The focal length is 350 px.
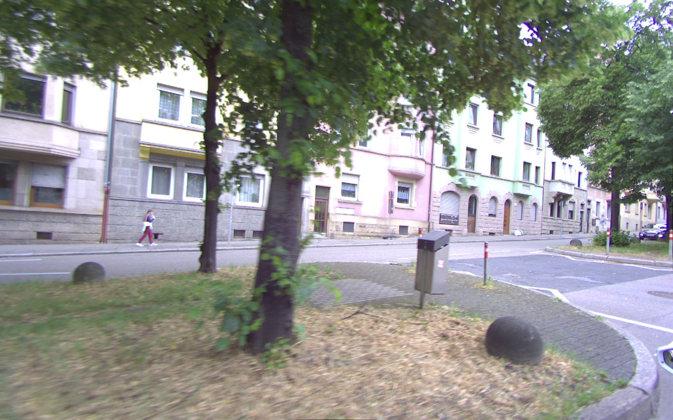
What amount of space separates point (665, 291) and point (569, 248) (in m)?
7.35

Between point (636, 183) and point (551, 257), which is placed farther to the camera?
point (636, 183)

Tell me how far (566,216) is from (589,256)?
87.4ft

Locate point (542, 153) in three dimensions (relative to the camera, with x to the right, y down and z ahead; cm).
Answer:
(1869, -527, 3173)

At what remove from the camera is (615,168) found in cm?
1462

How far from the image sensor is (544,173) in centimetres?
3197

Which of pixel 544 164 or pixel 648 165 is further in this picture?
pixel 544 164

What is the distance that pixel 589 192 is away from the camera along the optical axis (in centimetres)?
3805

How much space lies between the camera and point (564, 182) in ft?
107

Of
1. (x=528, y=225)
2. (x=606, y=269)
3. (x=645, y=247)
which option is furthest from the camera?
(x=528, y=225)

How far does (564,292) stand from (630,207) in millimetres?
52524

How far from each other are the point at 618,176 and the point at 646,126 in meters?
2.37

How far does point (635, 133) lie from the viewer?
12702mm

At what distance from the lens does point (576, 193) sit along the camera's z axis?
3611 cm

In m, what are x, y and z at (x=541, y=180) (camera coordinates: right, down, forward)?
(18.60, -2.87, 31.68)

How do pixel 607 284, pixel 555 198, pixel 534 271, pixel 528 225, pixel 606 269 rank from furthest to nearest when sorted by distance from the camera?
pixel 555 198 > pixel 528 225 > pixel 606 269 > pixel 534 271 > pixel 607 284

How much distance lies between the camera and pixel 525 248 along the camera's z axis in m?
14.8

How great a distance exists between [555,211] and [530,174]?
5.44 m

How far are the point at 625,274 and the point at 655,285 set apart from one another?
1.35 m

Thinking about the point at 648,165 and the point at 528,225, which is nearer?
the point at 648,165

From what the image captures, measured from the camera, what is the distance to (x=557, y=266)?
980 centimetres

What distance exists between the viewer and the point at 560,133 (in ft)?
62.5

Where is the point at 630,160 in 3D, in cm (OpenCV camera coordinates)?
(1208, -207, 1433)
